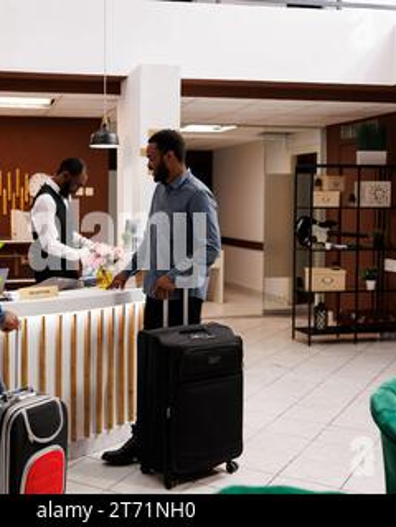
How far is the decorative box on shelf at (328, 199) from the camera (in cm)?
833.6
